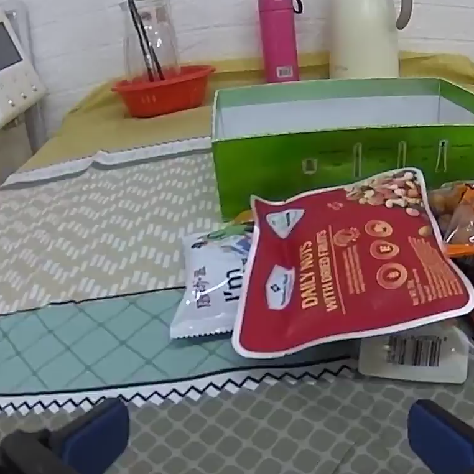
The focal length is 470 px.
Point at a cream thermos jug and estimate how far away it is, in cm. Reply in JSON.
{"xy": [366, 25], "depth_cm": 70.2}
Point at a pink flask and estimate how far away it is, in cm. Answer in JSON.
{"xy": [280, 5], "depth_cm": 71.0}
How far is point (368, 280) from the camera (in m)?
0.221
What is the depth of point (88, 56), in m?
0.776
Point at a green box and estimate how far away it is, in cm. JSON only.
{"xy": [283, 140], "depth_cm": 33.4}
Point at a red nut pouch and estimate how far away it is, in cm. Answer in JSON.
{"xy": [349, 261], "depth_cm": 23.2}
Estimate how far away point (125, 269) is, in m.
0.328
